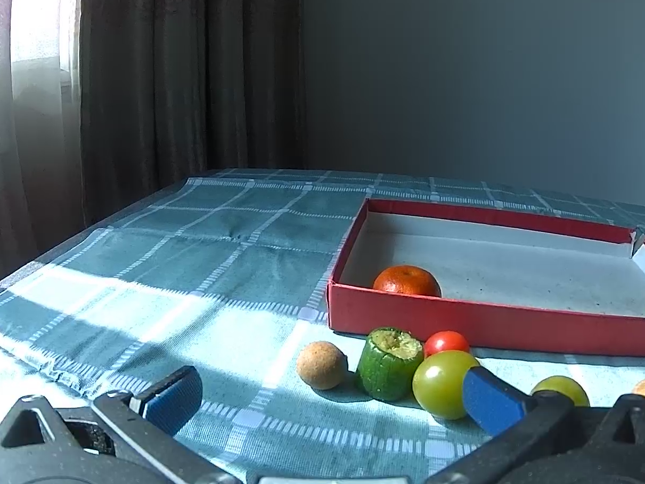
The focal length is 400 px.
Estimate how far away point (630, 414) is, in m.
0.075
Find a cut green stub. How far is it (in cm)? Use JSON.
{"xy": [390, 370], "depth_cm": 19.2}
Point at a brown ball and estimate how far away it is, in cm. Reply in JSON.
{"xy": [323, 365], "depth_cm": 19.6}
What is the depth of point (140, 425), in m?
0.079
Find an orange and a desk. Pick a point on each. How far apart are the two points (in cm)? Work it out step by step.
Orange: at (408, 281), depth: about 24.6 cm
Desk: at (173, 276), depth: about 32.1 cm
Gap across the image: about 18.3 cm
Depth gap = 32.1 - 24.6 = 7.5 cm
Total distance = sqrt(gap across the image^2 + depth gap^2) = sqrt(18.3^2 + 7.5^2) = 19.8 cm
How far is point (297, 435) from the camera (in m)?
0.174
